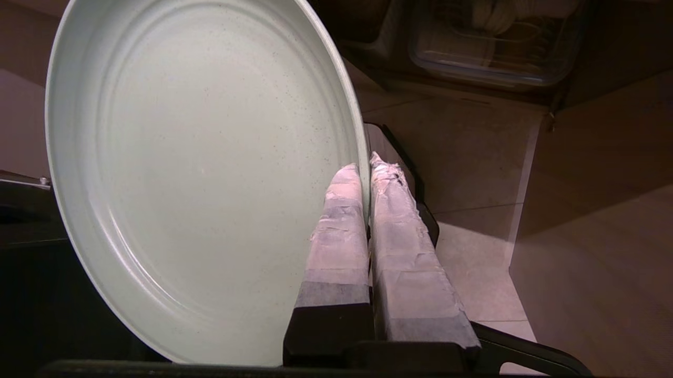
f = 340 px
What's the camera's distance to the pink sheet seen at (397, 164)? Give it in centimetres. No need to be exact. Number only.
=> Not in the image.
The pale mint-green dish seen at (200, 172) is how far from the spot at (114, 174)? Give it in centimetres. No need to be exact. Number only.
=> 6
